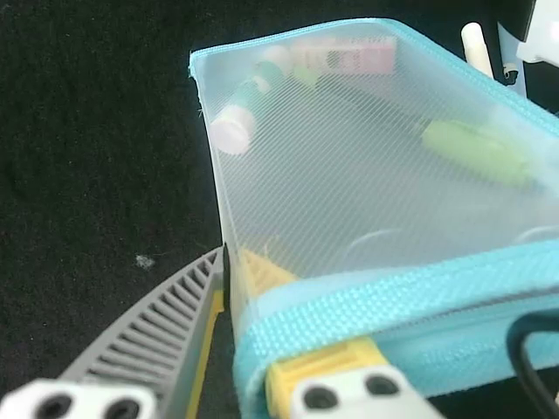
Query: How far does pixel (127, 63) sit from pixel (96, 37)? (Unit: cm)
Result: about 3.7 cm
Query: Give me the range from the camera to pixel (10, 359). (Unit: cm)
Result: about 31.6 cm
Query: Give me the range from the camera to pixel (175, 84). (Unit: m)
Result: about 0.325 m
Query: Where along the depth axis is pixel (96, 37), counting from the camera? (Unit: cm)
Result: about 33.5 cm
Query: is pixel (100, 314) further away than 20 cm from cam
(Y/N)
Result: Y
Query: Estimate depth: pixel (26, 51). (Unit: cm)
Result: about 33.9 cm
